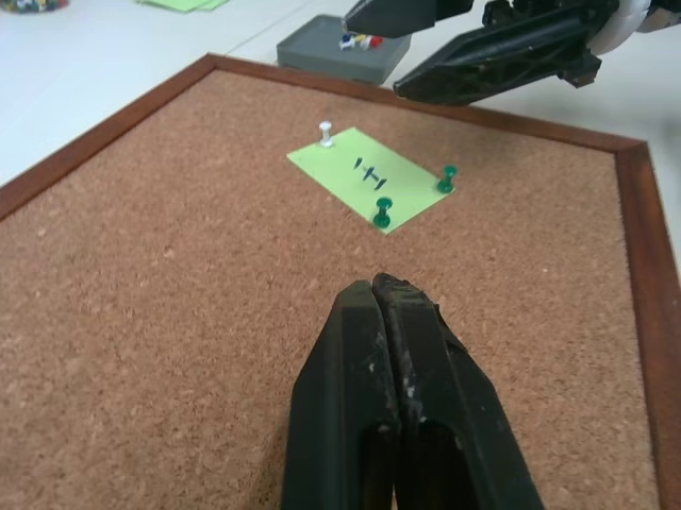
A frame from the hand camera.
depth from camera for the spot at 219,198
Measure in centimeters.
approximately 19.3cm

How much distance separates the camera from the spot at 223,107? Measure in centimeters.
approximately 25.1cm

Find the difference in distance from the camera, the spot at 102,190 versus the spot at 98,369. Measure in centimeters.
approximately 6.1cm

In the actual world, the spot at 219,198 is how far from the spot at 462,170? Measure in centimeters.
approximately 12.1cm

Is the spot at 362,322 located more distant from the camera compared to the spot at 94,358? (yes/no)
no

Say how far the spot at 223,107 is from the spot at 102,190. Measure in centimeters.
approximately 9.2cm

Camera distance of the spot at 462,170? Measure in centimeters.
approximately 21.4cm

